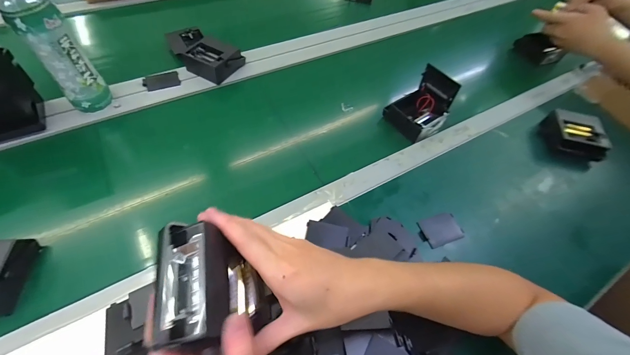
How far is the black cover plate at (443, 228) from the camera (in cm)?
44.2
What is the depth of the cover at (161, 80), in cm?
57.7
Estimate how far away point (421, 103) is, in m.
0.52
